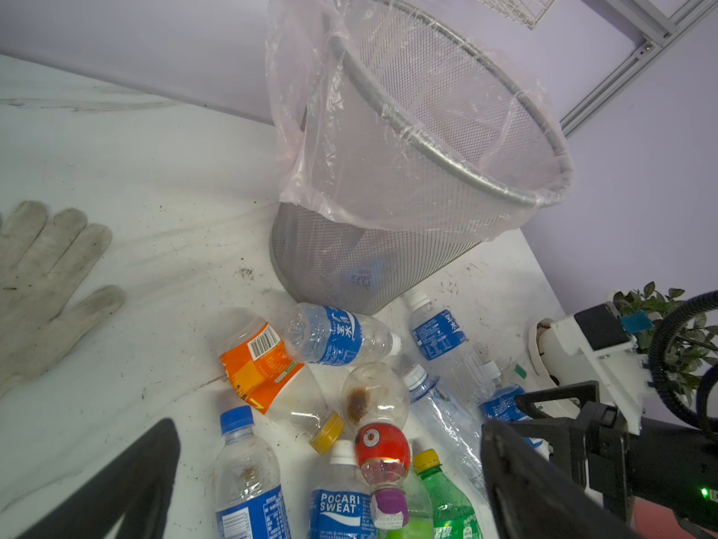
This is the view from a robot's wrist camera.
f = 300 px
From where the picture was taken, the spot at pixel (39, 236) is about 29.7 centimetres away.
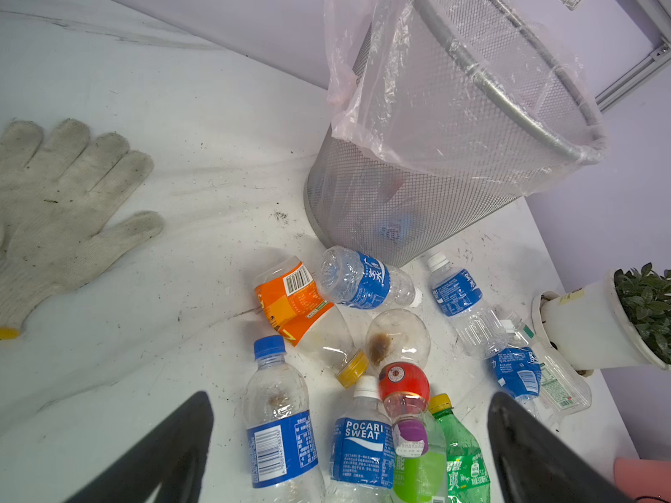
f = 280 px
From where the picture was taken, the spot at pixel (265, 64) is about 52.9 centimetres away.
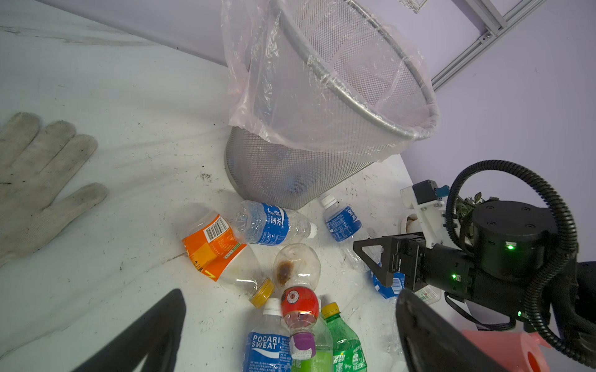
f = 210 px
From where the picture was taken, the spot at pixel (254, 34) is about 19.6 centimetres away.
